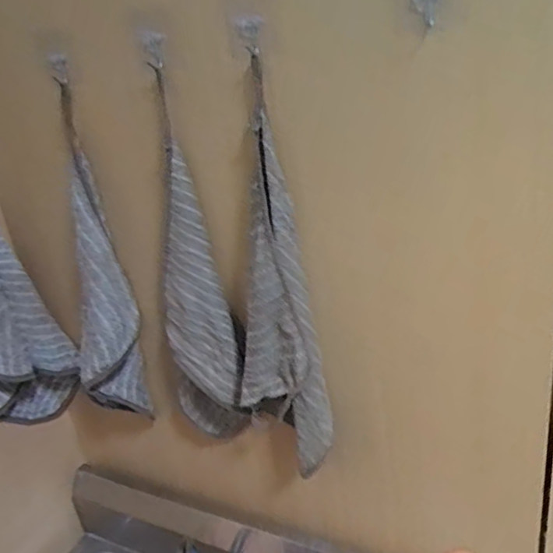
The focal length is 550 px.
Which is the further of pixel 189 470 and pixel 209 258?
pixel 189 470

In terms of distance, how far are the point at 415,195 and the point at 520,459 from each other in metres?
0.271

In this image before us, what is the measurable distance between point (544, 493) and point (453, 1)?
0.443 metres

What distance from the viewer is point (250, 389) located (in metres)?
0.566

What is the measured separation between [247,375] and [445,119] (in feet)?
1.005

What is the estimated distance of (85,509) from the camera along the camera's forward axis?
0.855 metres

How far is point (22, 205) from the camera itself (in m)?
0.796

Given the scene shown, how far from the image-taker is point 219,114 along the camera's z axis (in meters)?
0.529

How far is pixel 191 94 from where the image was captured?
526 millimetres

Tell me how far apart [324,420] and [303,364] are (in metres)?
0.072

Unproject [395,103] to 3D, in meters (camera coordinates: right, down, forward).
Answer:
(0.100, -0.146, 0.462)

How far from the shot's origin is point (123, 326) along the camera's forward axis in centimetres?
64.1

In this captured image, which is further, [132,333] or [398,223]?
[132,333]

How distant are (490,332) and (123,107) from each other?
1.622 ft

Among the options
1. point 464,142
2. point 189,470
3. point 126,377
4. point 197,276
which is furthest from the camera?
point 189,470

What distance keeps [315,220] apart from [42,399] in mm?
505

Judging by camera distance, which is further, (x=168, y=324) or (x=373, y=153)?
(x=168, y=324)

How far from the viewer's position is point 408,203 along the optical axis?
0.496 m

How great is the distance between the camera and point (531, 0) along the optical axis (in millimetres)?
376

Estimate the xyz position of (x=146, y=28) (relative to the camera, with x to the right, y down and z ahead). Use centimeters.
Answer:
(-12.7, -24.2, 53.5)

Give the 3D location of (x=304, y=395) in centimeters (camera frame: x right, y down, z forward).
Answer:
(2.8, 12.0, 55.2)

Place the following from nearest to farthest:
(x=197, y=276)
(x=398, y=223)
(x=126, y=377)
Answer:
(x=398, y=223)
(x=197, y=276)
(x=126, y=377)

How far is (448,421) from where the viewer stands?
1.793 ft
